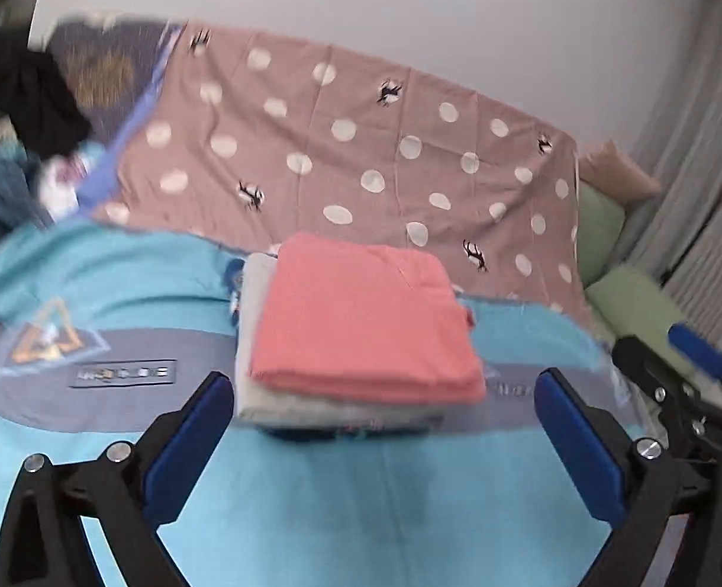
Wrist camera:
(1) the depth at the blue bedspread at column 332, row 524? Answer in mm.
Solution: about 277mm
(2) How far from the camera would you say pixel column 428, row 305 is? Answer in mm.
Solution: about 339mm
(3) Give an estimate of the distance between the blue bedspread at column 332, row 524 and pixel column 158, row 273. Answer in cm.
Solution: about 41.5cm
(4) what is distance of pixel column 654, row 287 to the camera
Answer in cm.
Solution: about 97.6cm
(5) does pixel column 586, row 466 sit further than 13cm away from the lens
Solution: no
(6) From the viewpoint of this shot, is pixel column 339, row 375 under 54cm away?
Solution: yes
